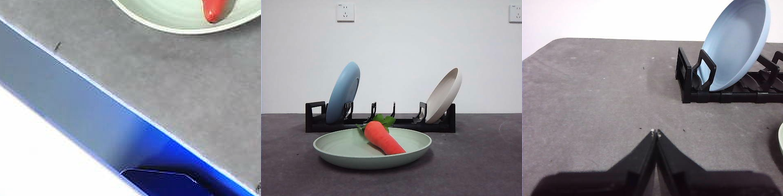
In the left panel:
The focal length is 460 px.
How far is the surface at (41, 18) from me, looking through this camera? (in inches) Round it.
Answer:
Approx. 17 in.
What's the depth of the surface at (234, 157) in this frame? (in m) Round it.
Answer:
Approx. 0.34 m.
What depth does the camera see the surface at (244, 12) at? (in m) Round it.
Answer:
Approx. 0.35 m.
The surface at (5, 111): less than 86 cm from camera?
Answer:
Yes.
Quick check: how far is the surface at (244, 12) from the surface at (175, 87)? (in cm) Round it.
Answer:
Approx. 8 cm.
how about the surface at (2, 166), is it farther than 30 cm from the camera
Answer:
Yes.
